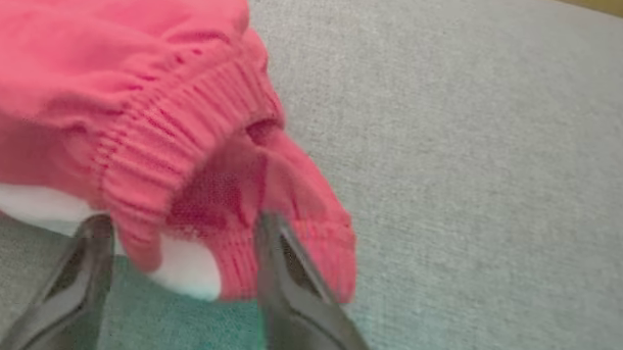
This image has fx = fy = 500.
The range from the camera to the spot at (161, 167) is 10 centimeters.
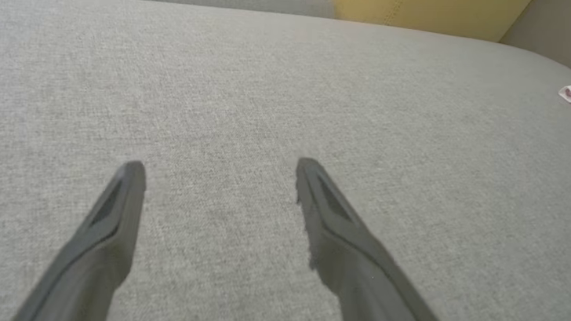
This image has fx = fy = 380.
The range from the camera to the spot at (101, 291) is 7 centimeters.
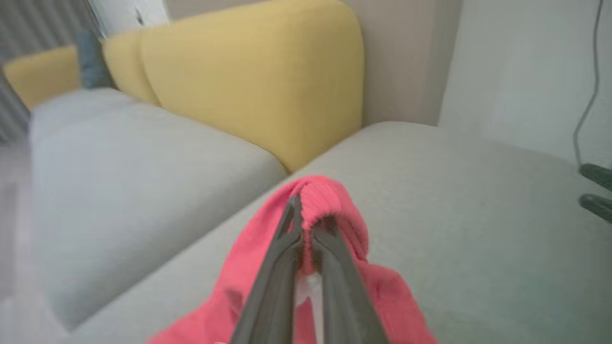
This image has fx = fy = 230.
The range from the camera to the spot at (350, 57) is 63 centimeters.
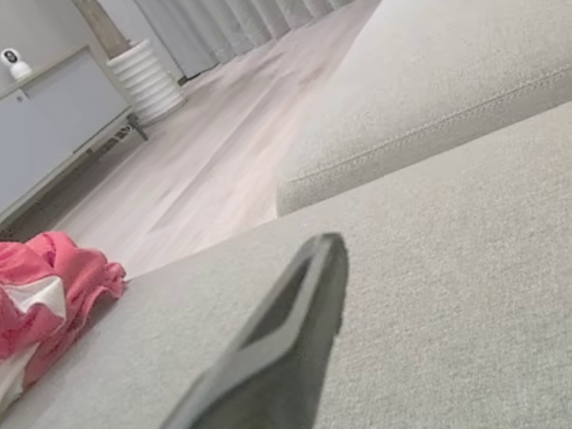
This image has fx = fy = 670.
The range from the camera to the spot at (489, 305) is 28 centimeters.
